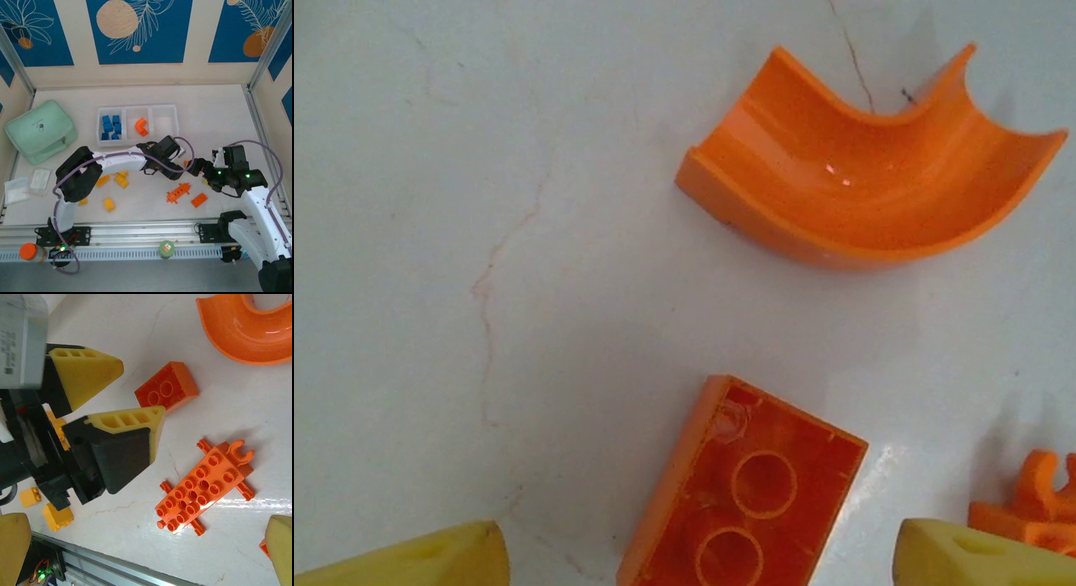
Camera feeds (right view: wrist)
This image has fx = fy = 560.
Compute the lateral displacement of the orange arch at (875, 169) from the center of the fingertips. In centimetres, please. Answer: 4.0 cm right
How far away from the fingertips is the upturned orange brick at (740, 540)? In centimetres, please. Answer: roughly 1.7 cm
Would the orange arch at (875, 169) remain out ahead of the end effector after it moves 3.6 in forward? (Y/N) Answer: N
